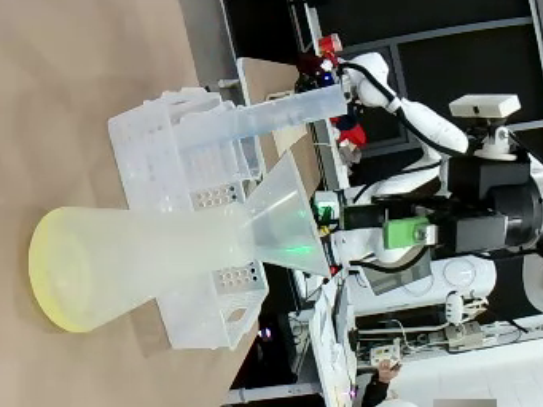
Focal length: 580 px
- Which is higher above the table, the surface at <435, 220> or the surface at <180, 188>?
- the surface at <435, 220>
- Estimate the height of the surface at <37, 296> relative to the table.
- about 0.0 cm
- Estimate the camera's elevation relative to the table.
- about 28.1 cm
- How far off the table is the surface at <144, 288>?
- about 8.7 cm
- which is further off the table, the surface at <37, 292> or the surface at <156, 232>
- the surface at <156, 232>
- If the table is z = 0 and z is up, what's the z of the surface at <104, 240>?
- about 6.9 cm
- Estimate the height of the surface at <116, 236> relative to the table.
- about 7.9 cm
